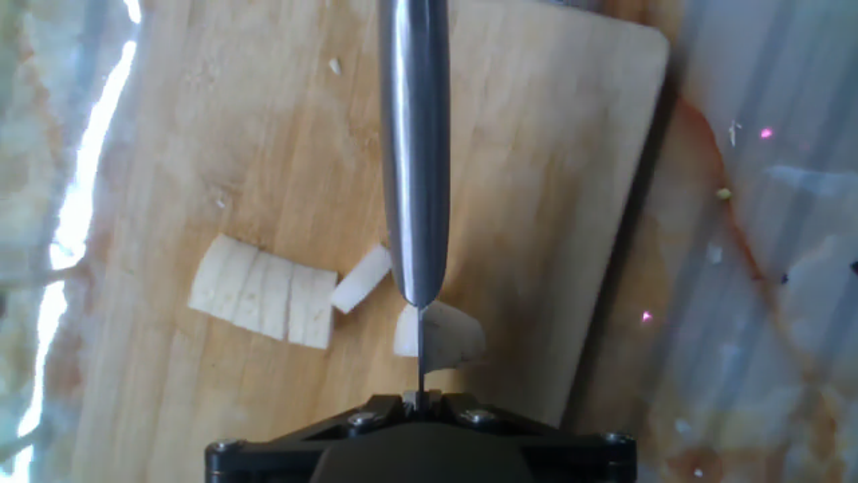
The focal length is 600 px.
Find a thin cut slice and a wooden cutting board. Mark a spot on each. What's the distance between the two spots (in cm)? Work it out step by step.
Thin cut slice: at (314, 282), depth ≈ 28.4 cm
Wooden cutting board: at (248, 163), depth ≈ 28.8 cm
Offset across the image ≈ 6.5 cm
Depth offset = 28.8 − 28.4 = 0.4 cm
Total distance = √(offset across the image² + depth offset²) = √(6.5² + 0.4²) = 6.5 cm
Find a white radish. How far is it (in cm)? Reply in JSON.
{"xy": [362, 281], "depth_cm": 28.4}
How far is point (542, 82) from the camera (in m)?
0.28
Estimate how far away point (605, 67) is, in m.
0.27
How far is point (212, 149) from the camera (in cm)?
28.8
